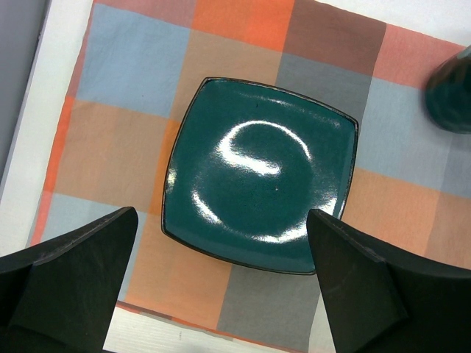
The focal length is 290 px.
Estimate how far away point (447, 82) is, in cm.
27.4
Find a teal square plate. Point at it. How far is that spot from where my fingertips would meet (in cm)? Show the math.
Where the fingertips would meet: at (221, 214), depth ~ 14.9 cm
Teal square plate: at (263, 154), depth ~ 29.4 cm
Forward = object depth - fingertip depth = 29.4 - 14.9 = 14.5 cm
Right of the fingertips ~ 3.8 cm
Down from the fingertips ~ -4.4 cm
Total distance = sqrt(forward**2 + right**2 + down**2) = sqrt(14.5**2 + 3.8**2 + (-4.4)**2) = 15.6 cm
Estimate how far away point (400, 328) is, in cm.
6.9
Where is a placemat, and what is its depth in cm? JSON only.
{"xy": [149, 51], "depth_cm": 31.0}
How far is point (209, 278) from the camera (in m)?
0.306
